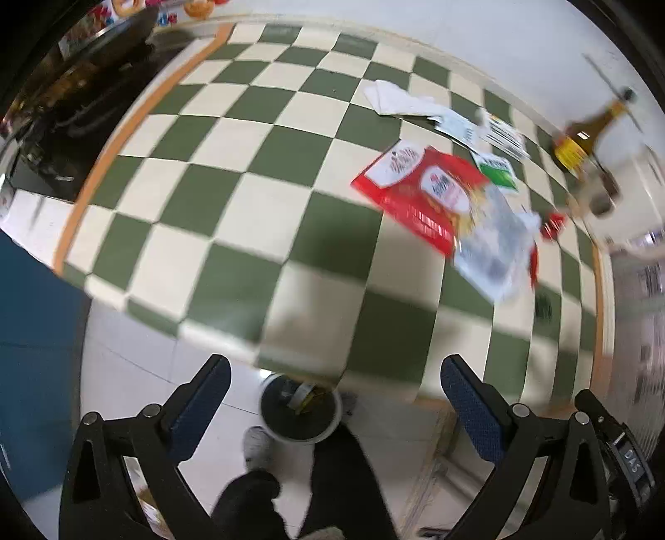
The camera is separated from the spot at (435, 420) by thirty-eight inches.
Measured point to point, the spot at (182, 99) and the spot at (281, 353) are fifteen inches apart.
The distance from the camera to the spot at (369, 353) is eight inches.
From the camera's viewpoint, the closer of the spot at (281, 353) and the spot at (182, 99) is the spot at (281, 353).
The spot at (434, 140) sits eleven inches from the camera.
